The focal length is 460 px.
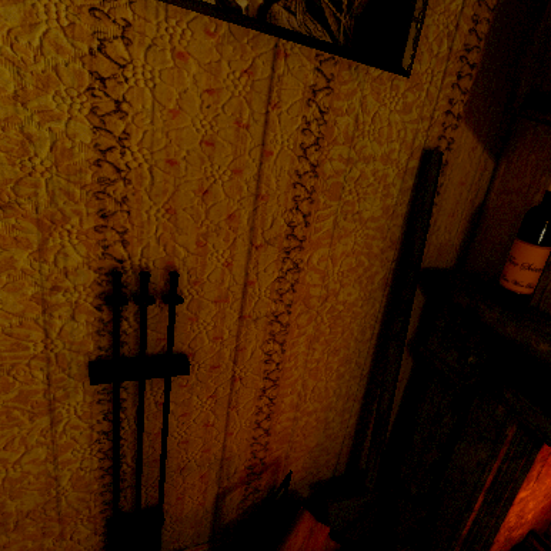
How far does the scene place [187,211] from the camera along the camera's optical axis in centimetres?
124

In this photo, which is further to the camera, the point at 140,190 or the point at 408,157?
the point at 408,157

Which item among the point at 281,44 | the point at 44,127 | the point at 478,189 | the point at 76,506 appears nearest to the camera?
the point at 44,127

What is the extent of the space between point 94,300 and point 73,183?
289 millimetres

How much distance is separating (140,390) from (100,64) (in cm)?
79

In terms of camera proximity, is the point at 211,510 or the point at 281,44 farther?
the point at 211,510

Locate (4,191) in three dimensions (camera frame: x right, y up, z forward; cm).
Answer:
(-55, 16, 108)

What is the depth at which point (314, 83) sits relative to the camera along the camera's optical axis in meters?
1.23

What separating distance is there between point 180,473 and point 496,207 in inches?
56.7

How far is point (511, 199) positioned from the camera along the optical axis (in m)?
1.51

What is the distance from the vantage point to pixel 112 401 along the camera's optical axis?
1.36 meters

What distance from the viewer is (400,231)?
1.52 metres

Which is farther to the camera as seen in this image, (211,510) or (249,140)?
(211,510)

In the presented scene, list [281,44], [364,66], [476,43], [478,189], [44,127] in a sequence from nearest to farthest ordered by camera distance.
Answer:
1. [44,127]
2. [281,44]
3. [364,66]
4. [476,43]
5. [478,189]

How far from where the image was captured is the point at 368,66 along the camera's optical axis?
49.8 inches

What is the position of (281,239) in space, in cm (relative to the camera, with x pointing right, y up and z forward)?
(3, 10, 137)

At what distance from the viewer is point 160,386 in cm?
140

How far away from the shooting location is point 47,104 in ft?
3.45

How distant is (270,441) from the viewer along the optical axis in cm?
167

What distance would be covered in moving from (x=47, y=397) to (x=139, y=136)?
72 centimetres

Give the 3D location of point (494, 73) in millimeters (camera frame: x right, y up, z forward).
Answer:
(692, 630, 1421)

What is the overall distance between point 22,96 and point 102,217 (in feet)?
0.89

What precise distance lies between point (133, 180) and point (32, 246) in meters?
0.27
